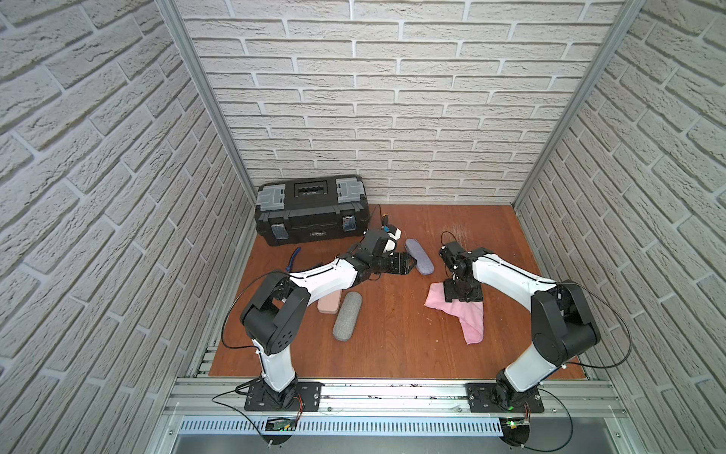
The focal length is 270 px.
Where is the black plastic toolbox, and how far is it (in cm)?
(298, 212), 97.2 cm
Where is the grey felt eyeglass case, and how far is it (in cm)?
(348, 314), 87.2 cm
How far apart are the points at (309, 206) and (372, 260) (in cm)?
37.3
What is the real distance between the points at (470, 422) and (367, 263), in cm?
50.1
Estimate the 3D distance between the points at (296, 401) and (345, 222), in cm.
56.7
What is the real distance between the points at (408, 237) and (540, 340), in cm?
65.9
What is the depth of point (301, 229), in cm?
100.1
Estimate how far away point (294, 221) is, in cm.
97.5
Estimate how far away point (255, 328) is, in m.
0.487
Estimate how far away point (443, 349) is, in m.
0.843
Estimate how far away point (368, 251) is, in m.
0.715
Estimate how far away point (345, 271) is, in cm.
63.1
